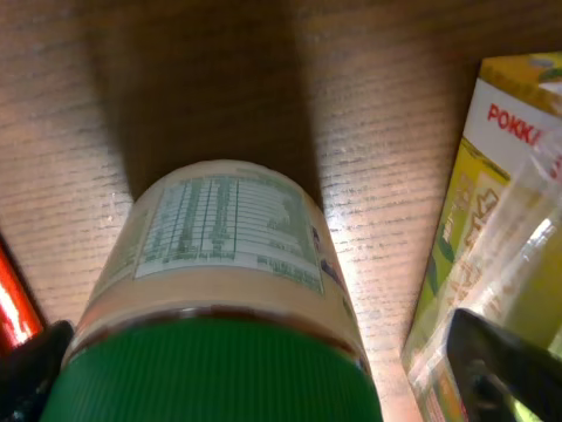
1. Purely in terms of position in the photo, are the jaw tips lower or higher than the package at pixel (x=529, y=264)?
Lower
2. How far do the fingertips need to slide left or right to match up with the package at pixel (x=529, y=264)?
Right: 62 mm
